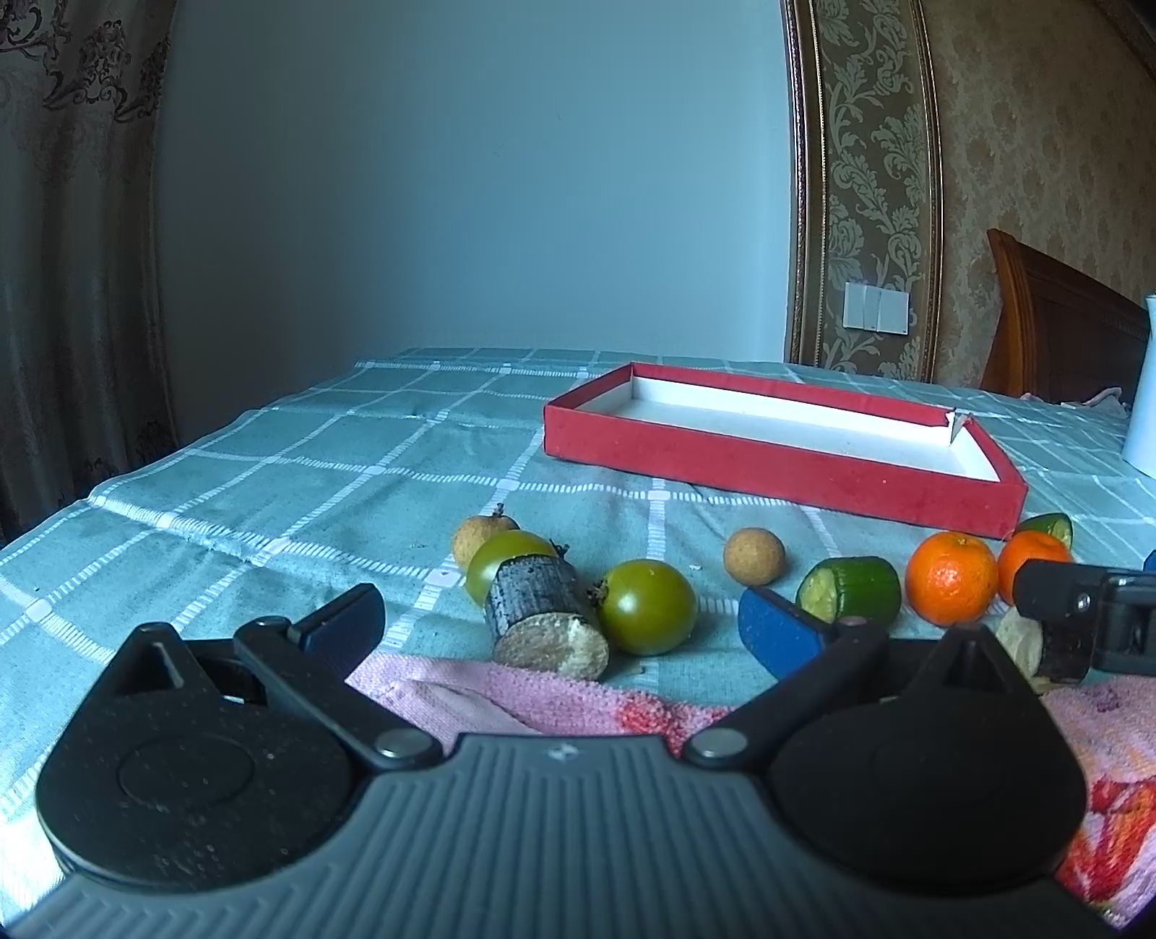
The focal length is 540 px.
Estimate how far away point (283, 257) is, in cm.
85.4
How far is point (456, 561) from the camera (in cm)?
22.1
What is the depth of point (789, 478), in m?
0.288
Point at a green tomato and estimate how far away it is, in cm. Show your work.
Position in the image: (648, 607)
Endpoints: (639, 559), (656, 654)
Apparent size = sqrt((656 - 639)^2 + (654 - 559)^2) = 97 px
Physical size: about 3.3 cm
Distance from the camera = focal length * physical size / apparent size = 540 * 3.3 / 97 = 18.4 cm
